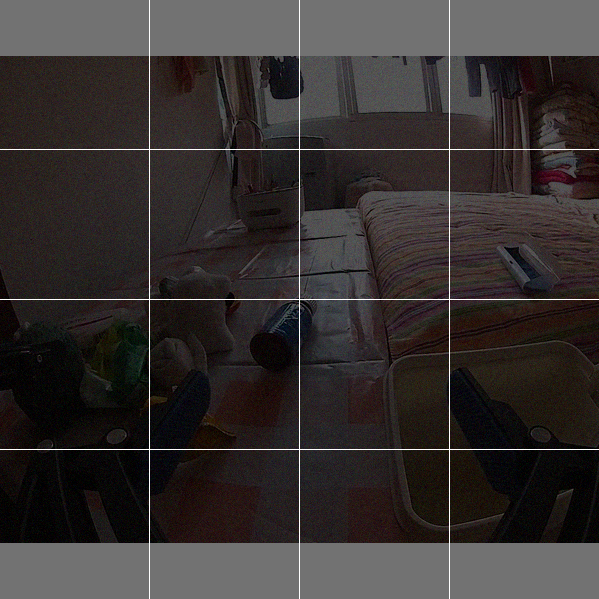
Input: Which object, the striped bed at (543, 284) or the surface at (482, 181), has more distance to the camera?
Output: The surface at (482, 181)
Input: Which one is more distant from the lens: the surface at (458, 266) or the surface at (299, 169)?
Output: The surface at (299, 169)
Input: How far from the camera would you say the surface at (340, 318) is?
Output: 358 millimetres
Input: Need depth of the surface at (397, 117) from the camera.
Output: 2241 millimetres
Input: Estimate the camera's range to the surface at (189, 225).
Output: 1260 millimetres
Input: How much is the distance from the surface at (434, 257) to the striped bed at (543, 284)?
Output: 210 millimetres
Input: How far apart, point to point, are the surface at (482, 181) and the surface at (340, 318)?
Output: 2830 millimetres
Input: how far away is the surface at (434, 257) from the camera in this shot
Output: 487 millimetres
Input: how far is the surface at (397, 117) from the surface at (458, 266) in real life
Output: 2491 millimetres
